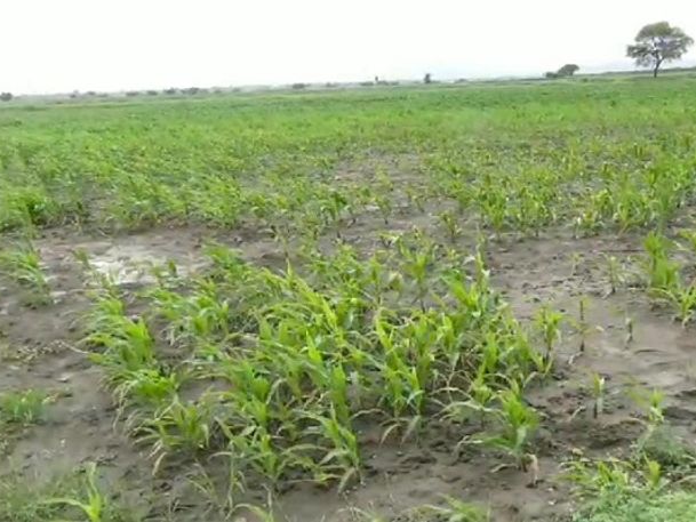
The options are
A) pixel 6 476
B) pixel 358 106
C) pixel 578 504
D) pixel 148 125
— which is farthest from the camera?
pixel 358 106

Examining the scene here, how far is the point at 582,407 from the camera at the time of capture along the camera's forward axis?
4101mm

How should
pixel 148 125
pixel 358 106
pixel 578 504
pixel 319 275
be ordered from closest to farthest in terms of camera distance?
pixel 578 504 → pixel 319 275 → pixel 148 125 → pixel 358 106

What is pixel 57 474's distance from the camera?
398cm

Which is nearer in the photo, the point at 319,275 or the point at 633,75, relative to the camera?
the point at 319,275

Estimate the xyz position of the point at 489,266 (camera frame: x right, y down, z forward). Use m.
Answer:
(1.18, 0.05, 6.74)

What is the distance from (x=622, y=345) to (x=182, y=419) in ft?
8.58

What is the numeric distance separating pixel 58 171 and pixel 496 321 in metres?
10.5

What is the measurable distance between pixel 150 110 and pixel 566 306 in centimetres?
3804

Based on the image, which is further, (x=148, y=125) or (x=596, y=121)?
(x=148, y=125)

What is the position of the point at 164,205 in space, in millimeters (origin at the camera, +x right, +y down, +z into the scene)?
(-2251, -685, 9970)

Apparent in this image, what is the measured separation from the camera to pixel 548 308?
5.22 m

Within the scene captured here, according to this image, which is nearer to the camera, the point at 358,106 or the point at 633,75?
the point at 358,106

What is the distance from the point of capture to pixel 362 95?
170 feet

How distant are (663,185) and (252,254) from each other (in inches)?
170

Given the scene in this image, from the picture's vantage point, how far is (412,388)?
405 centimetres

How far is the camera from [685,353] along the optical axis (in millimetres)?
4671

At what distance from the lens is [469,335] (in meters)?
4.57

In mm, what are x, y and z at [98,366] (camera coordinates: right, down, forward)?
(-1600, 676, 5240)

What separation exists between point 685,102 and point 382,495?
80.5ft

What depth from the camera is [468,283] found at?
6.13 meters

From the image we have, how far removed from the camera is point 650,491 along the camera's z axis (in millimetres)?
3146

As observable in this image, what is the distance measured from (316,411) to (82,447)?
4.16ft
